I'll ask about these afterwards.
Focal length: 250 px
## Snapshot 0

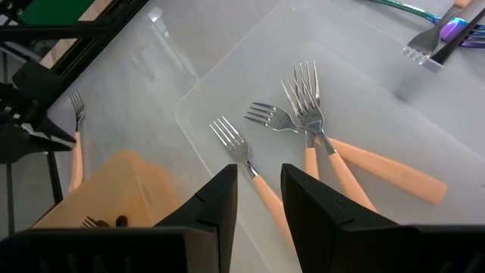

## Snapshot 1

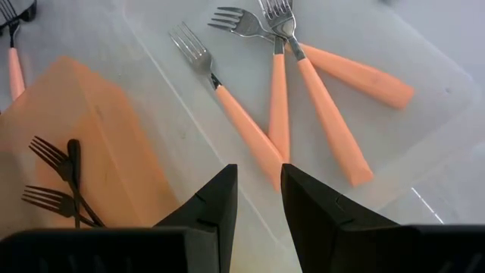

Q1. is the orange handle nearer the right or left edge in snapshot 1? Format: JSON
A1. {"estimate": "right"}

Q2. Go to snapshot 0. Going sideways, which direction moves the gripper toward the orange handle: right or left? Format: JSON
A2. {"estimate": "right"}

